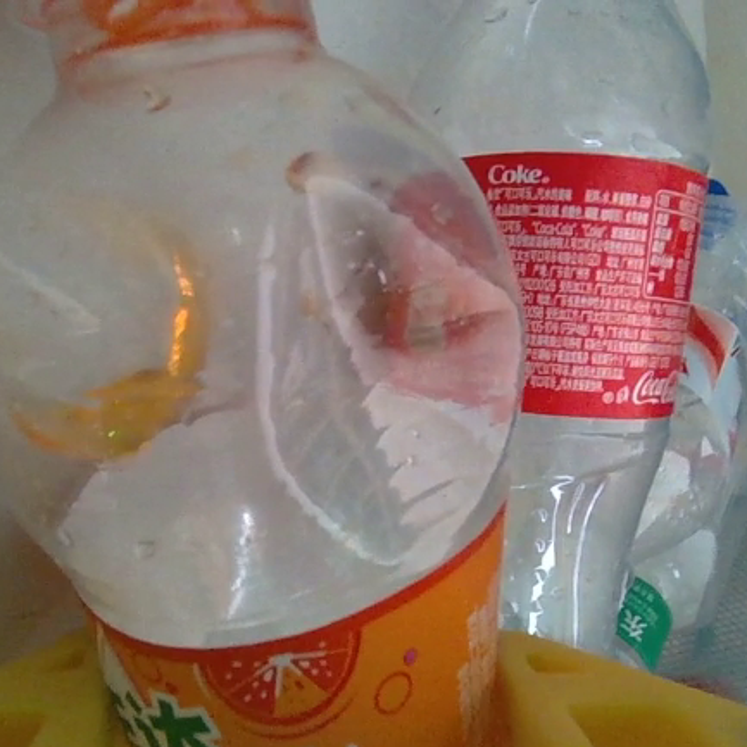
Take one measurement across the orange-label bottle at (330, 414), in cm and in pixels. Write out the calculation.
True size ≈ 5.5 cm
Opposite edges: (6, 414), (514, 414)
Size in the image = 514 − 6 = 508 px
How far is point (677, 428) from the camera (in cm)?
20.2
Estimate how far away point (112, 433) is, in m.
0.07
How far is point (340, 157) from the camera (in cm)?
7.3
